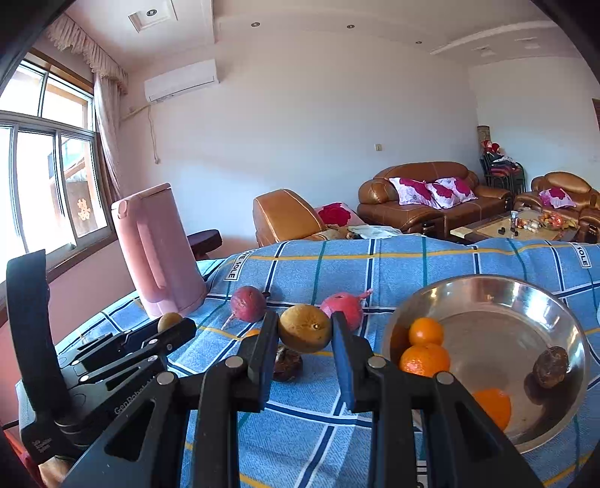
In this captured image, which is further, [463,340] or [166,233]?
[166,233]

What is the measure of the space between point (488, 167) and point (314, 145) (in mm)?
2883

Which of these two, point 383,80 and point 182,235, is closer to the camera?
point 182,235

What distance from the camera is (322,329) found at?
0.11m

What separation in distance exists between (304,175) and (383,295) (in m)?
2.33

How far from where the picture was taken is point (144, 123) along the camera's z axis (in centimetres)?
174.7

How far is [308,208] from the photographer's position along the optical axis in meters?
1.32

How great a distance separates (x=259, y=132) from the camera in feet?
7.06

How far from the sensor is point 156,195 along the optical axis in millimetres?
305

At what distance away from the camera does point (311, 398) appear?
0.607ft

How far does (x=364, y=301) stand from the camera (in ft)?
0.98

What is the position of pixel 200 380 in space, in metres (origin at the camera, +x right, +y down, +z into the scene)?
(-0.038, 0.045, 0.070)

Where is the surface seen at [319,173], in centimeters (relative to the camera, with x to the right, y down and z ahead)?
(18.5, -94.3, 244.1)

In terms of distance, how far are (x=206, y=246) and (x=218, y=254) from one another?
0.62m

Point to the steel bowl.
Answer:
[563, 312]

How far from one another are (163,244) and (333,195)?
7.882ft

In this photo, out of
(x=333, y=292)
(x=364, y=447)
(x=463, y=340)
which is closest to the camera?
(x=364, y=447)

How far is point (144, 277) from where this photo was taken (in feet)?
0.88
